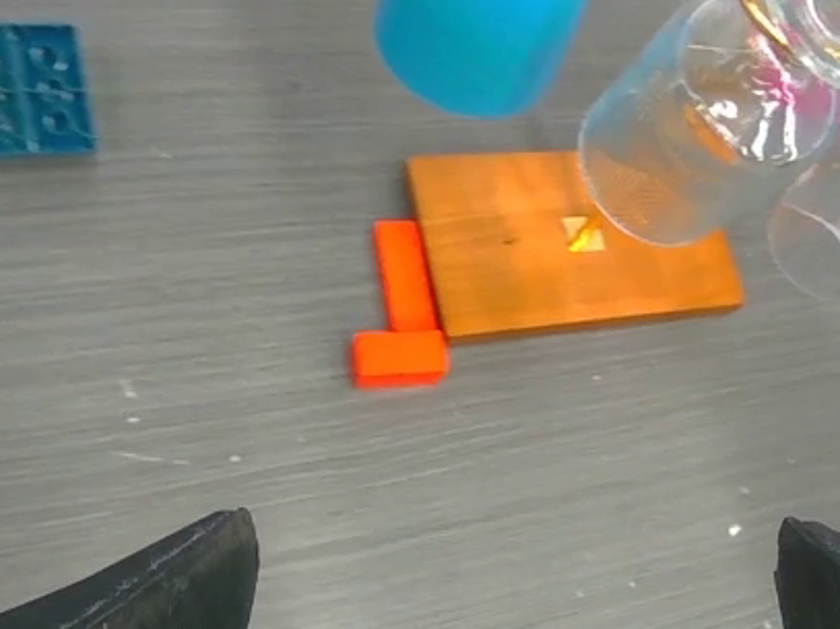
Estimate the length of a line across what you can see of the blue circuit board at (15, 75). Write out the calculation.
Actual size ~ 6.4 cm
Edges: (15, 25), (15, 155)
Apparent size = 155 - 25 = 130 px
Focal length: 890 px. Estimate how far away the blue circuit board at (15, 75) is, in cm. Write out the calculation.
Distance from the camera = focal length * actual size / apparent size = 890 * 6.4 / 130 = 43.8 cm
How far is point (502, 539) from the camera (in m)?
0.519
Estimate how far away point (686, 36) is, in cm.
27.8
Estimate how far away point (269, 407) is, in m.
0.497
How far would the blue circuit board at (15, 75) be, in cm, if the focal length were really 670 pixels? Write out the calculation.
Distance from the camera = focal length * actual size / apparent size = 670 * 6.4 / 130 = 33.0 cm
